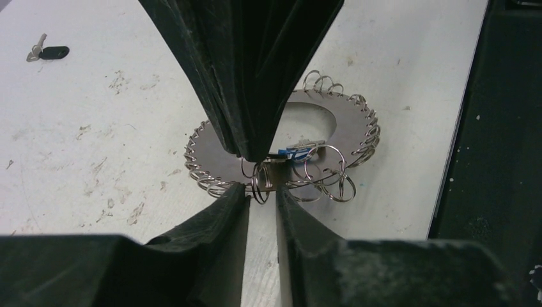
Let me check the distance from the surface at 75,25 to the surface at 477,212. approximately 53.0 cm
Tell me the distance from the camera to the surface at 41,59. approximately 38.4 cm
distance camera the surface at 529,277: approximately 16.7 cm
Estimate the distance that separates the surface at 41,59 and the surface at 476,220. approximately 53.4 cm
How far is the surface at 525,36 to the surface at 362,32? approximately 13.2 cm
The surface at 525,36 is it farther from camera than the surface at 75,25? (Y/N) N
